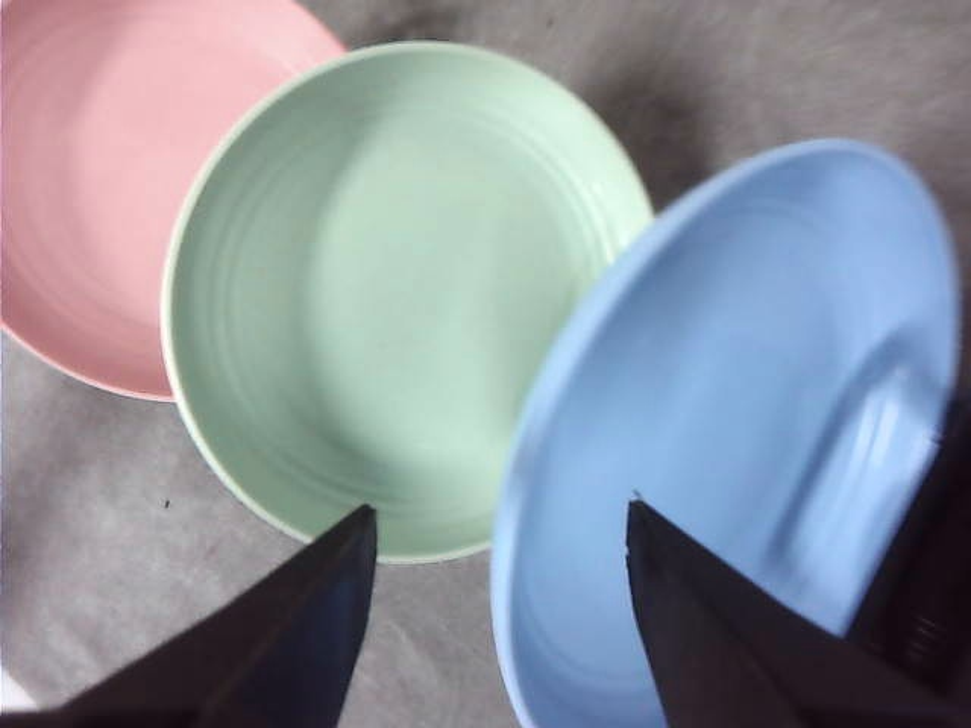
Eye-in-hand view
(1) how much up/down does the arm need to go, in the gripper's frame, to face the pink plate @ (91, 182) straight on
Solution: 3.5 cm up
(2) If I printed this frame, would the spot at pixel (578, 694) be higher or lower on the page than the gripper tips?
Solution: Lower
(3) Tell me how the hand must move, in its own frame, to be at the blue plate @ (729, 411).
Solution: 7.2 cm right; 2.0 cm down; 9.0 cm forward
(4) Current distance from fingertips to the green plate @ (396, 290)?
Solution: ~16.7 cm
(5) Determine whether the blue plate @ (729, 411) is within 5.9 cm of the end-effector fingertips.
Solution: No
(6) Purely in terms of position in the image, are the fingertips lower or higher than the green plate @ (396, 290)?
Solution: Lower
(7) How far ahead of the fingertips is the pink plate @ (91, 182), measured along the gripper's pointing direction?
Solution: ~22.0 cm
